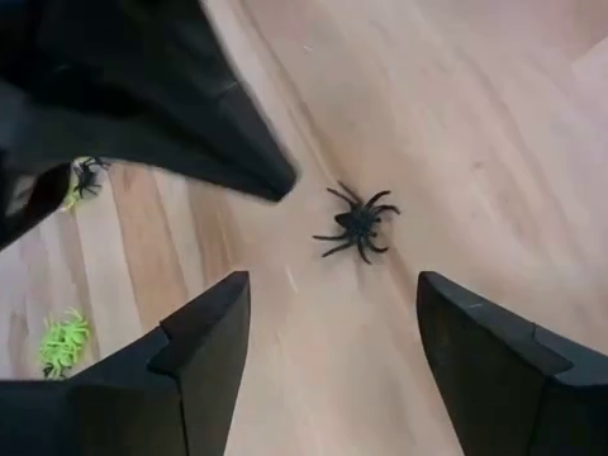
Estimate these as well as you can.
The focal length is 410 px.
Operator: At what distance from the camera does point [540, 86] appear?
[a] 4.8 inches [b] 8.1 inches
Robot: [a]
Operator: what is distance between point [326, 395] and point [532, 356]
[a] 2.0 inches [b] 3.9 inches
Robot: [b]
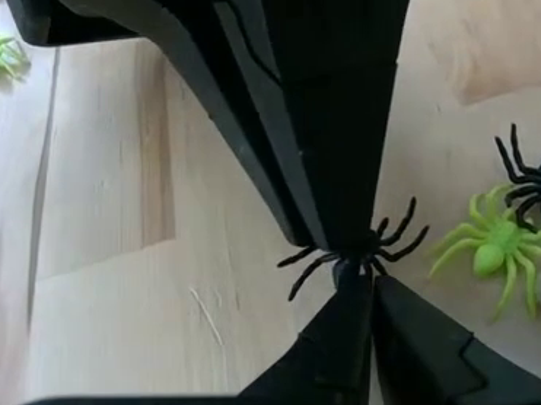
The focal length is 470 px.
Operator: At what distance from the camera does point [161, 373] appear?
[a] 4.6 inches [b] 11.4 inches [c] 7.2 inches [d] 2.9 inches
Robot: [a]
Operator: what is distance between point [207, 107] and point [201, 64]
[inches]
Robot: 0.4 inches.
